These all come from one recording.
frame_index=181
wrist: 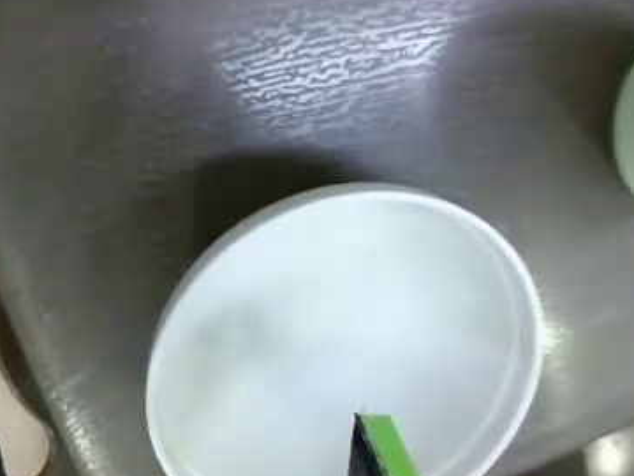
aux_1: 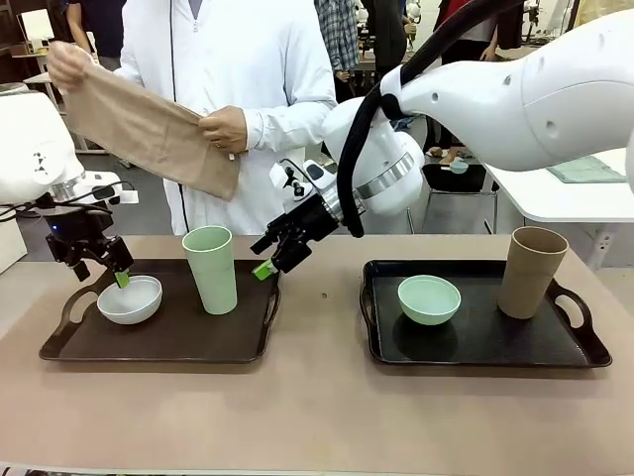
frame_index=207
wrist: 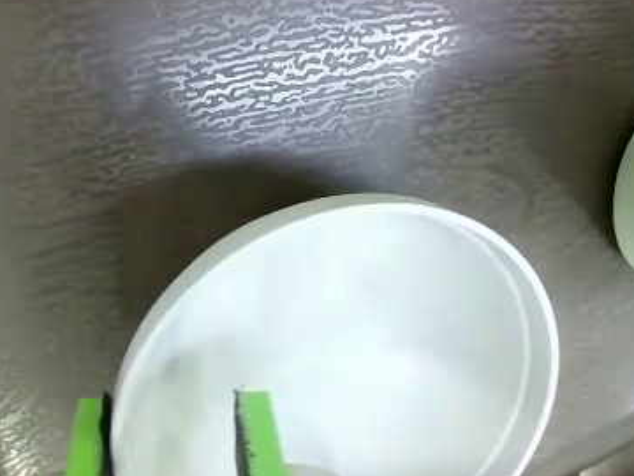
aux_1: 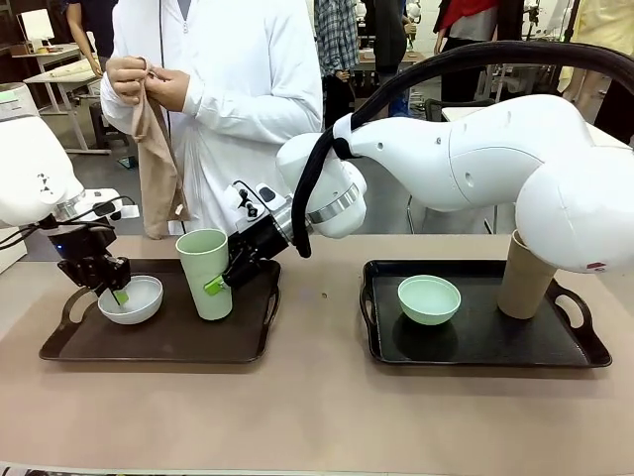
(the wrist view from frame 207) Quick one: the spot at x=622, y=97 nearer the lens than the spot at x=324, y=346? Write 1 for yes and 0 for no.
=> 0
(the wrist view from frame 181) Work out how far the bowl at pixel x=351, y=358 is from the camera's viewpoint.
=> 21.6 centimeters
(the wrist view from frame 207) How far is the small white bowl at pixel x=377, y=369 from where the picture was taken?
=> 18.7 centimeters
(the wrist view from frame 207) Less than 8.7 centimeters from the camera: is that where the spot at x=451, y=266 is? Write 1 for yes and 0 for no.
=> 0
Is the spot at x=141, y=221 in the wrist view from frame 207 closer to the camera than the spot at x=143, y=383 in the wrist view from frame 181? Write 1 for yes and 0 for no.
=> 1
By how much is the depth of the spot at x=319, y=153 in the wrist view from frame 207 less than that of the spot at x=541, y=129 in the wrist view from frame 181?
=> 4.0 centimeters
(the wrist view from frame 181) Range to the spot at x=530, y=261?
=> 23.7 centimeters
